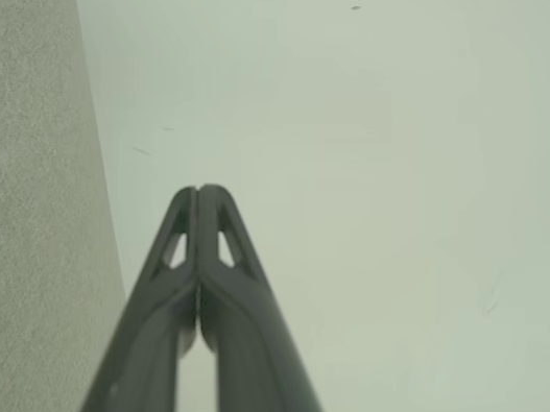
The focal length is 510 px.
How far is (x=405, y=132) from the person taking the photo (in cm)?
62.4

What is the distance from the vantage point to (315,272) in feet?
2.355

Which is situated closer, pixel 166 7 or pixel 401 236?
pixel 166 7

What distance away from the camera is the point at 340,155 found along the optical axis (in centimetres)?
63.4

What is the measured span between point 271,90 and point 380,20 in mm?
136

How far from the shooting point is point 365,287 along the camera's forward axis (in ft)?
2.337

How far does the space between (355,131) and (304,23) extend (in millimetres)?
144

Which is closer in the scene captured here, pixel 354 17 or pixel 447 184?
pixel 354 17

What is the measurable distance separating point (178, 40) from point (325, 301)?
1.337 ft

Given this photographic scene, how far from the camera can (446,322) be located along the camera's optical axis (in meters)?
0.752

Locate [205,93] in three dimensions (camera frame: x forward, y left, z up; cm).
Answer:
(57.8, 8.1, 13.2)

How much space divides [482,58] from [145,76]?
0.374 m

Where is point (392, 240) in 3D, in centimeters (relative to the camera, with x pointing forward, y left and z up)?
(69.6, -15.3, -4.4)

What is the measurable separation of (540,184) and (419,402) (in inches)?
15.13

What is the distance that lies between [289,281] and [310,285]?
3.0 cm

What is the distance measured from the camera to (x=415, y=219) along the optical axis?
683 millimetres

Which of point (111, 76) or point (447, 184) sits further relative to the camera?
point (447, 184)

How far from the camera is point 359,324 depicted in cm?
74.2

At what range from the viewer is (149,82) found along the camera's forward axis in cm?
56.3

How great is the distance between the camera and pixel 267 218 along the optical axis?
0.675m

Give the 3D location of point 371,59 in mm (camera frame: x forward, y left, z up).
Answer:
(576, -106, 163)
